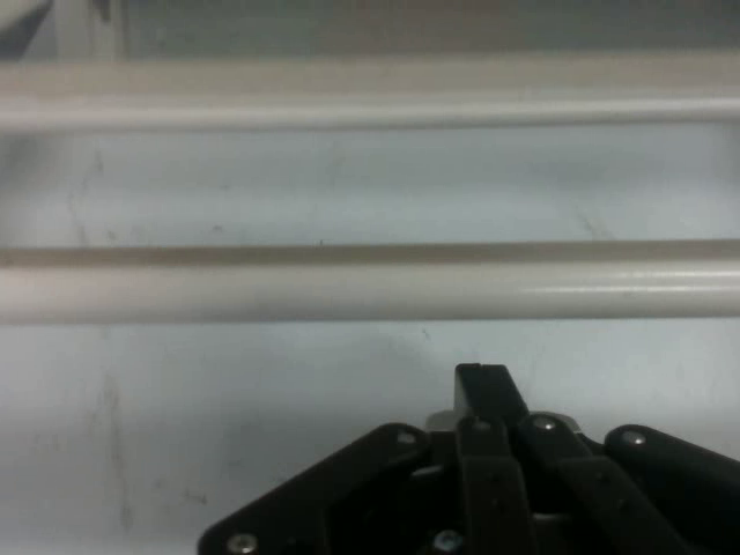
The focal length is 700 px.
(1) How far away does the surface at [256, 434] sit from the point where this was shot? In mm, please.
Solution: 256 millimetres.
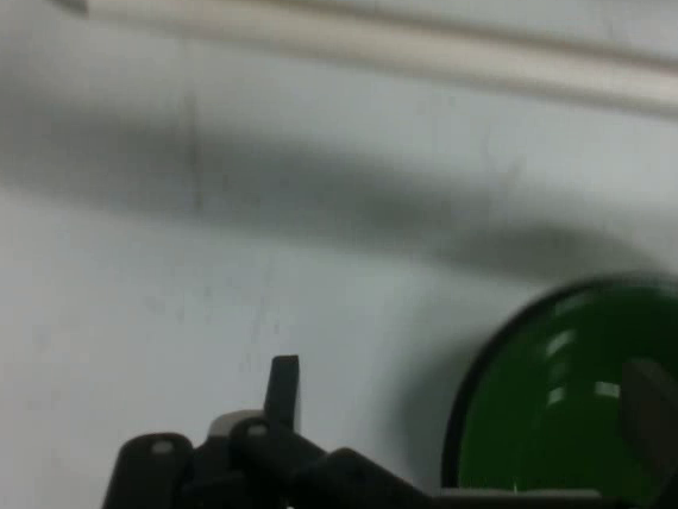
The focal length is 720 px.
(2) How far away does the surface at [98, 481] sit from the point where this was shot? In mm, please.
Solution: 305 millimetres.
